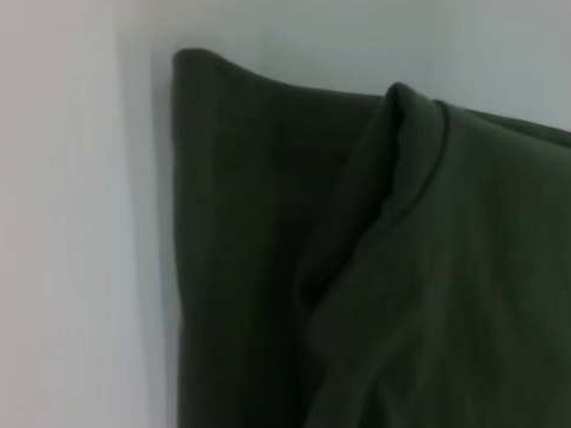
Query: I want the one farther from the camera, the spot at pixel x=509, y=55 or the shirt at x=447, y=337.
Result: The spot at pixel x=509, y=55 is deeper.
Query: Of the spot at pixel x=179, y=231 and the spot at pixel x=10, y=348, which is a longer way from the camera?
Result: The more distant is the spot at pixel x=179, y=231.
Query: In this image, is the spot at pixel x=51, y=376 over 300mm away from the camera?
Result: Nope.
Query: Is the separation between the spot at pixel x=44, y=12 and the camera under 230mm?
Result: Yep.
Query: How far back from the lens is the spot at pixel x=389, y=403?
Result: 176mm from the camera.
